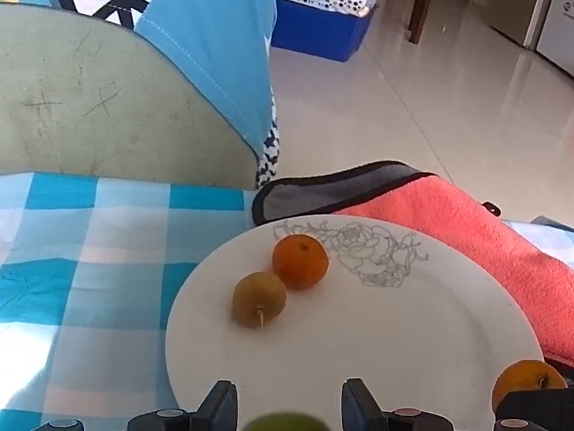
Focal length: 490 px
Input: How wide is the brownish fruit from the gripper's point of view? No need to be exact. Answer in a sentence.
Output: A gripper closing on the brownish fruit needs an opening of about 1 inch.
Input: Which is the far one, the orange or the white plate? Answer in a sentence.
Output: Of the orange and the white plate, the more distant from the viewpoint is the white plate.
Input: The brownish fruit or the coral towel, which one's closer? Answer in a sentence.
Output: Between the coral towel and the brownish fruit, the one that comes first in depth is the brownish fruit.
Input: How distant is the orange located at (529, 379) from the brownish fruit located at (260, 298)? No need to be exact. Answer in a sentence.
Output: The brownish fruit and the orange sit about 5 inches from each other.
